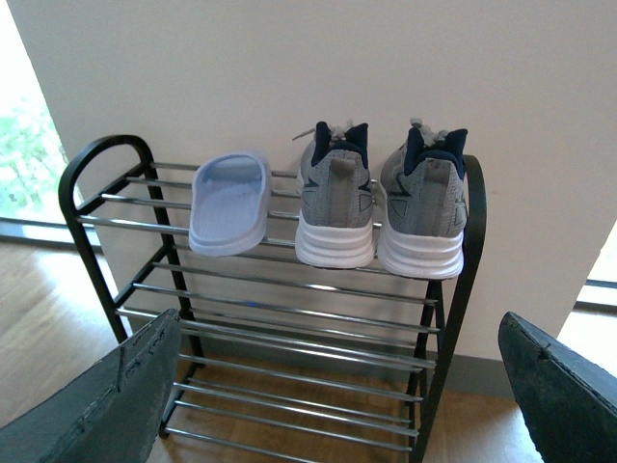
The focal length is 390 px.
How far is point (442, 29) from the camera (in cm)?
47.3
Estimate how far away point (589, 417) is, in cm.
7.1
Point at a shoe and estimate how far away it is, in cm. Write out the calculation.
Pixel: (335, 227)
Edge pixels: (335, 127), (335, 267)
Apparent size = 267 - 127 = 140 px
Physical size ≈ 14.4 cm
Depth = focal length * physical size / apparent size = 390 * 14.4 / 140 = 40.1 cm
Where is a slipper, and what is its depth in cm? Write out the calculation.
Pixel: (229, 183)
Edge pixels: (193, 200), (267, 206)
Apparent size = sqrt((267 - 193)^2 + (206 - 200)^2) = 74 px
Physical size ≈ 9.2 cm
Depth = focal length * physical size / apparent size = 390 * 9.2 / 74 = 48.5 cm
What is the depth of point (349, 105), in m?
0.542
